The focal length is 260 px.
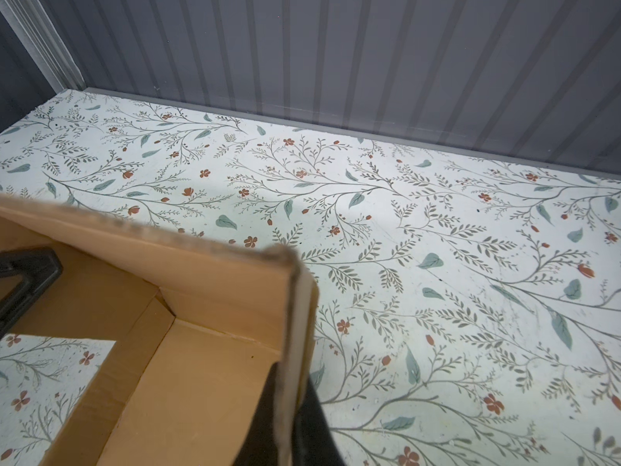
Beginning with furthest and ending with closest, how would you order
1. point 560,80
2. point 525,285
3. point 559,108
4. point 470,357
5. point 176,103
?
point 176,103 → point 559,108 → point 560,80 → point 525,285 → point 470,357

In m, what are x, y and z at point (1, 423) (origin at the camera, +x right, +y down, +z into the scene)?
(-0.265, 0.154, 0.206)

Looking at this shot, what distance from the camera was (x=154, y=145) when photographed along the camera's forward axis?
0.413m

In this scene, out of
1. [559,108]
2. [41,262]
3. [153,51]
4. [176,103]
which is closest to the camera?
[41,262]

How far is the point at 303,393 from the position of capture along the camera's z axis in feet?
0.251

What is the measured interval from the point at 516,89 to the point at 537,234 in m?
0.198

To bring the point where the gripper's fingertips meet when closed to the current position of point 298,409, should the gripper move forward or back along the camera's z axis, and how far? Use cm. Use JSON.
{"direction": "back", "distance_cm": 2.3}

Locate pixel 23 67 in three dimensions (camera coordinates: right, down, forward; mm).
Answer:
(-558, -302, 455)

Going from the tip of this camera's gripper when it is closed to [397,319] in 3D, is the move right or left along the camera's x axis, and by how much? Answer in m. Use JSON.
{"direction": "right", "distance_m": 0.098}

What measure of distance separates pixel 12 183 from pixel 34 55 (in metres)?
0.301

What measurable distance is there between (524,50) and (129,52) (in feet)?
2.115

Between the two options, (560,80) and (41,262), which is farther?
(560,80)

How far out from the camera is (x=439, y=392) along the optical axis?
249mm

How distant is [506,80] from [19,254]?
54.0 centimetres

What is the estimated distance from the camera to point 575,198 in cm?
39.5

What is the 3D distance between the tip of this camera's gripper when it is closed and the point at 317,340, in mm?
177

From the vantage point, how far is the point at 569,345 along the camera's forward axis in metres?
0.281

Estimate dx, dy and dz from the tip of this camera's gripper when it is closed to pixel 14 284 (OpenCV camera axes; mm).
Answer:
(-133, -25, 20)

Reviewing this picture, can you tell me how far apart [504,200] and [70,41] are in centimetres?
81.6

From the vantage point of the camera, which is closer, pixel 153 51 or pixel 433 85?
pixel 433 85

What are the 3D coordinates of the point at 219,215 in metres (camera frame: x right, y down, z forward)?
(-0.124, -0.022, 0.342)

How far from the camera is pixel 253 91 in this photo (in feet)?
1.569

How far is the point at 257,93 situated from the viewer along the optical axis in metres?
0.481

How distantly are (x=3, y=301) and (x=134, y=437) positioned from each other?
0.555 ft

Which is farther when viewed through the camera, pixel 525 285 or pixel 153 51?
pixel 153 51

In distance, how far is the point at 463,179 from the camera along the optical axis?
0.406 meters

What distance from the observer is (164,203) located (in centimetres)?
34.9
